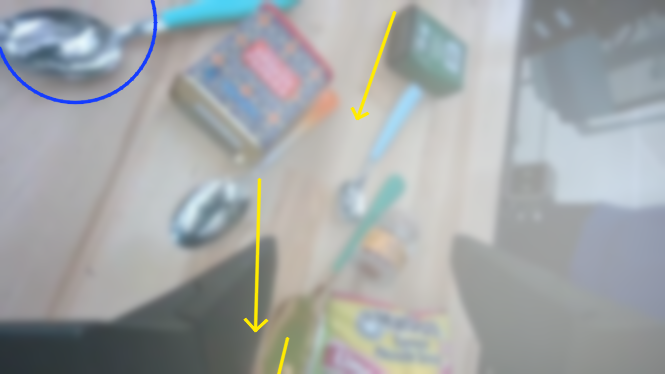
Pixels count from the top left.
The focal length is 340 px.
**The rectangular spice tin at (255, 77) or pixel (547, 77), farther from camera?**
pixel (547, 77)

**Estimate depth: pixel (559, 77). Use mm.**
approximately 1356 mm

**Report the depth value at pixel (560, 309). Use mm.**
approximately 61 mm

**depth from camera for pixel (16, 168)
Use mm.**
approximately 171 mm

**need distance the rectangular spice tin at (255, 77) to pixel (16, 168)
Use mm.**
approximately 132 mm

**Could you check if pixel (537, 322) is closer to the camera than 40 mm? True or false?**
false

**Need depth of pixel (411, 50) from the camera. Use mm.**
approximately 303 mm

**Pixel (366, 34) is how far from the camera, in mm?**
approximately 314 mm

